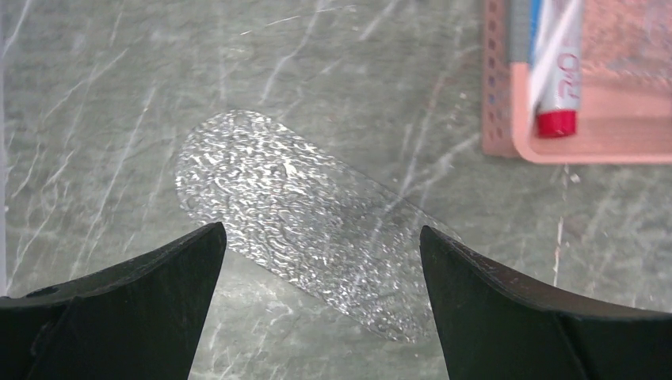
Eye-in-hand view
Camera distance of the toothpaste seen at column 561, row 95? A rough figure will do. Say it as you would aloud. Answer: Twenty-seven centimetres.
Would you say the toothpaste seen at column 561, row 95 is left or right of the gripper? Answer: Right.
